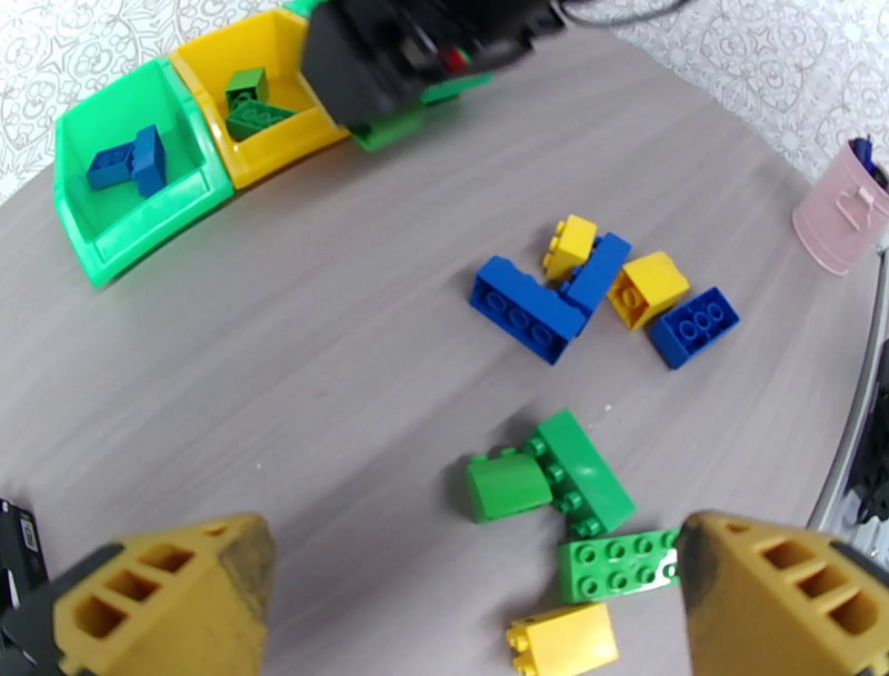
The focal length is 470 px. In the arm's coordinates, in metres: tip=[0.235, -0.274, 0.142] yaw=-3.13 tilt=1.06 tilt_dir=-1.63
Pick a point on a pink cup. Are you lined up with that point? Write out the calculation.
Pink cup: at (839, 224)
Where the gripper would land if lowered straight down: (432, 571)
Offset right in the image ≈ 0.368 m
Offset up in the image ≈ 0.244 m
Image right, in the arm's axes = (cos(yaw), sin(yaw)) = (cos(-3.13), sin(-3.13)) = (-1.000, -0.012)
Image up, in the arm's axes = (-sin(yaw), cos(yaw)) = (0.012, -1.000)
Move = offset right · image right + offset up · image up = 0.368 · (-1.000, -0.012) + 0.244 · (0.012, -1.000) = (-0.365, -0.248) m
Goal = tip + move = (0.235, -0.274) + (-0.365, -0.248) = (-0.130, -0.522) m
Length of the move = √((-0.365)² + (-0.248)²) = 0.441 m
Lined up (within 0.02 m)? 0.441 ≥ 0.02, so no
